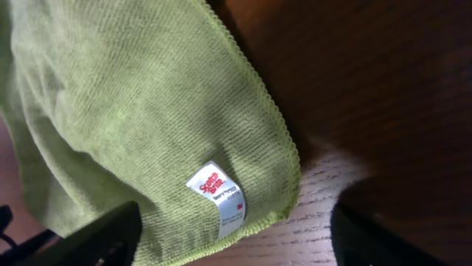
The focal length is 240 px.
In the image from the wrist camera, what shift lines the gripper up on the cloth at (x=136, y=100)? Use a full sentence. Before approaching the cloth at (x=136, y=100), the arm must first move 5.6cm to the left and 3.0cm up.
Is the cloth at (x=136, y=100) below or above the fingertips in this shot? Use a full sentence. In the shot, the cloth at (x=136, y=100) is above the fingertips.
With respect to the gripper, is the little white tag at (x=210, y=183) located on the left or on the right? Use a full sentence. With the gripper as reference, the little white tag at (x=210, y=183) sits to the left.
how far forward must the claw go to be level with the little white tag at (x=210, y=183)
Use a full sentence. Moving straight along its axis, the tool tip reaches the level of the little white tag at (x=210, y=183) after 2.5cm.
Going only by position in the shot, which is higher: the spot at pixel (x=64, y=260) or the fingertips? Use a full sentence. In the shot, the fingertips appear higher than the spot at pixel (x=64, y=260).
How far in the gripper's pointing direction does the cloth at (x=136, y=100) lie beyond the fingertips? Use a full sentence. The cloth at (x=136, y=100) lies ahead of the gripper tips, along the gripper axis, by 6.0cm.
